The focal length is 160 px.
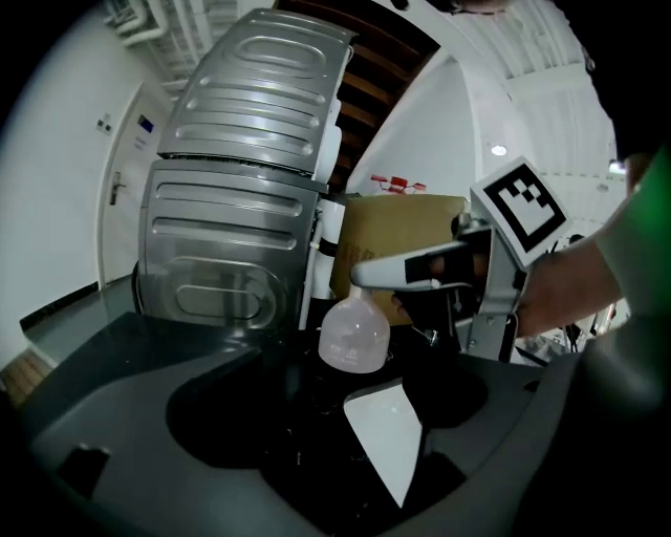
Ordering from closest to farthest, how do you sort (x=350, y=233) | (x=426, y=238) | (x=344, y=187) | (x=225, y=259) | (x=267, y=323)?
(x=426, y=238) → (x=225, y=259) → (x=267, y=323) → (x=350, y=233) → (x=344, y=187)

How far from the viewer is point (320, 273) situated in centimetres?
112.1

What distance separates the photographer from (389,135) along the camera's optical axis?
1.255 meters

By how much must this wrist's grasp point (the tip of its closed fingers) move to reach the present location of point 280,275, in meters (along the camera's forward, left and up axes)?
(0.319, 0.162, 0.037)

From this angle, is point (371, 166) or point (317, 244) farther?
point (371, 166)

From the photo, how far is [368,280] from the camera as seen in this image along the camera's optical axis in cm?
13.8

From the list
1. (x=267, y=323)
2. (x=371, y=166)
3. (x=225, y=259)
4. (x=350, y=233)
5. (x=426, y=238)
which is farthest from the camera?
(x=371, y=166)

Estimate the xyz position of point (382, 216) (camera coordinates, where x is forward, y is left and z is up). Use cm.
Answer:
(45.9, -14.2, 16.2)

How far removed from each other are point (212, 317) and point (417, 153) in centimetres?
152.6

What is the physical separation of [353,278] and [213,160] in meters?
0.461

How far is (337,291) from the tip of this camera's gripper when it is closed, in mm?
631

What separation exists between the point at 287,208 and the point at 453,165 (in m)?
1.008

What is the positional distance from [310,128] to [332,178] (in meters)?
1.685

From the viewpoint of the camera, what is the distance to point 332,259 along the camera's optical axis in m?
1.089

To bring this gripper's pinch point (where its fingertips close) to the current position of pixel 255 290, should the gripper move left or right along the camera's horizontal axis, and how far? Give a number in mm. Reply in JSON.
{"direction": "left", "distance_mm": 231}

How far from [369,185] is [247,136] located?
1501 mm

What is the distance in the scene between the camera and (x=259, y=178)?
35.1 centimetres

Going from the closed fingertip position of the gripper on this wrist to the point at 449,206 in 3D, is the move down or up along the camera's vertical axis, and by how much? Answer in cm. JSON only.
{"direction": "up", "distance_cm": 18.8}

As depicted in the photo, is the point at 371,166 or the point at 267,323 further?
the point at 371,166

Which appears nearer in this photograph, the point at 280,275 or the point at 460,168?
the point at 280,275

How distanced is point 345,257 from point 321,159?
38.3 centimetres

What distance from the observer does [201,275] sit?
0.349 m

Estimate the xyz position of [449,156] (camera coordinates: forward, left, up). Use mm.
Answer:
(734, -707, 702)

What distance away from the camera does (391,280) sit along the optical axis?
12.8cm

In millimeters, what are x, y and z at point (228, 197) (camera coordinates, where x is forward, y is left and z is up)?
(333, 269, 181)

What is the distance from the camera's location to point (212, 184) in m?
0.309

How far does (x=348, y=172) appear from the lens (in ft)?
5.824
